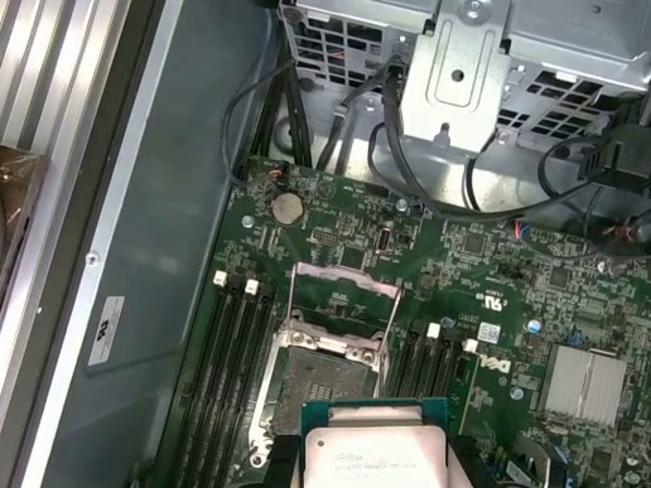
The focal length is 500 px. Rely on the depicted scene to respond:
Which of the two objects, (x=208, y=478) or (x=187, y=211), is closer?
(x=187, y=211)

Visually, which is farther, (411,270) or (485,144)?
(411,270)

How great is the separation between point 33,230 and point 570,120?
36.9 cm

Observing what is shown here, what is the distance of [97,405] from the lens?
0.227 metres

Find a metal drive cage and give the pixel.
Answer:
[476, 28]

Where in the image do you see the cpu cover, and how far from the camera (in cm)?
[348, 276], 32.3 cm

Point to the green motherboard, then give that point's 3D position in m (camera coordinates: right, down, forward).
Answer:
(501, 269), at (0.113, 0.016, 0.317)

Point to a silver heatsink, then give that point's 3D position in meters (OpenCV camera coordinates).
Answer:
(586, 381), at (0.161, 0.085, 0.297)

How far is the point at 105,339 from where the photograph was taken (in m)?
0.217

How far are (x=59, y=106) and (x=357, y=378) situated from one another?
0.288 metres

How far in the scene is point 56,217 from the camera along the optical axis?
0.364m

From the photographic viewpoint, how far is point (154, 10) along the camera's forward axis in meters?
0.189

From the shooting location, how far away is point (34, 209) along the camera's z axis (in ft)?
1.194

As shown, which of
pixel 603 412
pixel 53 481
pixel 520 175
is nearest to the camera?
pixel 53 481

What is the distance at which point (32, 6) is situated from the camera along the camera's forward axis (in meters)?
0.384

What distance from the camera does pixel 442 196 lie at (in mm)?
339

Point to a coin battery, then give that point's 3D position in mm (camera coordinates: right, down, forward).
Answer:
(283,206), at (-27, -24, 325)

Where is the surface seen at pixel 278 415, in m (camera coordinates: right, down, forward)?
(-0.030, 0.108, 0.313)

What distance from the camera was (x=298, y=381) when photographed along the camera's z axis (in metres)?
0.315

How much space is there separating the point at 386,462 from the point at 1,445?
133mm

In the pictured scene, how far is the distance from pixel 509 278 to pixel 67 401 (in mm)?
253

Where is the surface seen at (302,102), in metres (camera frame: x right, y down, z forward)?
(-0.015, -0.096, 0.345)
